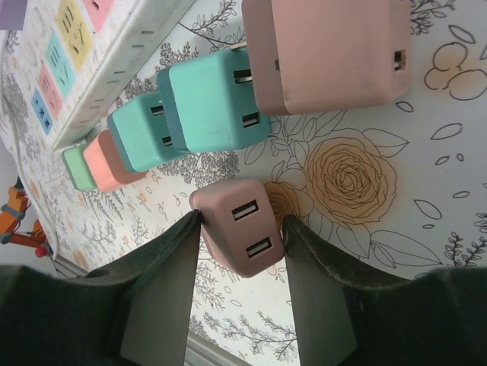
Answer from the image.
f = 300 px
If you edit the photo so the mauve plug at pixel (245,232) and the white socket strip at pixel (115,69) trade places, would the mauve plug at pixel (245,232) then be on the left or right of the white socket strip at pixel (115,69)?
left
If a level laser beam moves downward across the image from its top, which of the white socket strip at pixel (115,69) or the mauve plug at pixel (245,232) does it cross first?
the white socket strip
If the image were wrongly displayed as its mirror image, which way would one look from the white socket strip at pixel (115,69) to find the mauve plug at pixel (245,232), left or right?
left
